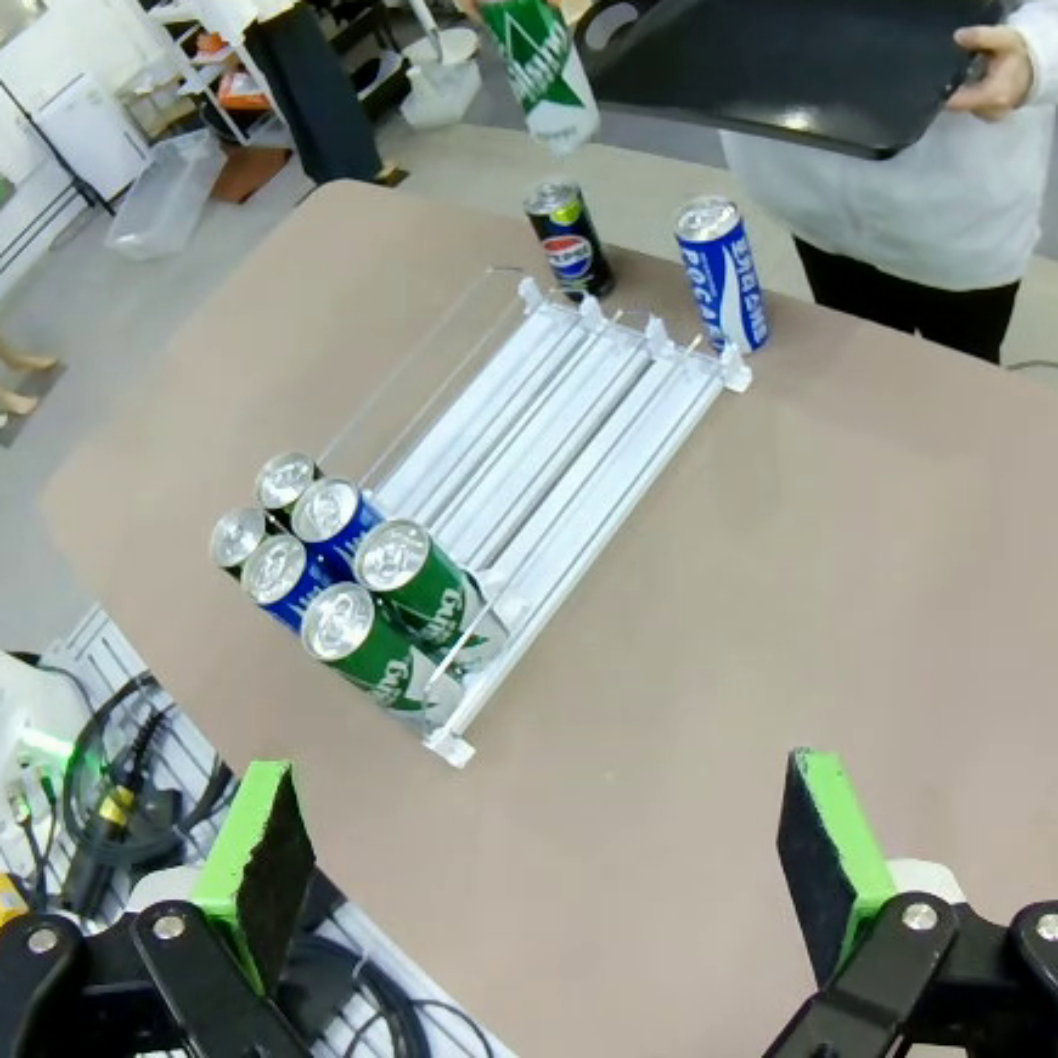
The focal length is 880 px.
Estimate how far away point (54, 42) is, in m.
3.366
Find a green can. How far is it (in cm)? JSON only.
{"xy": [412, 577], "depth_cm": 52.7}
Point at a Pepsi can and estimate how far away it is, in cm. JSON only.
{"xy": [558, 212], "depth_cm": 72.5}
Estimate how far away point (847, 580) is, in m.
0.581
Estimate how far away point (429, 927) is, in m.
0.543
